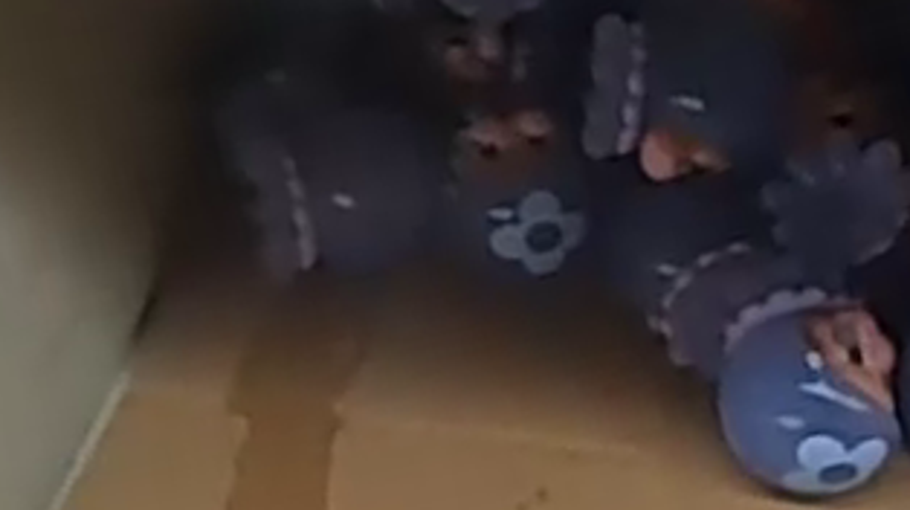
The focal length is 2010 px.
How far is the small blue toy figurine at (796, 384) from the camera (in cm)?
46.1
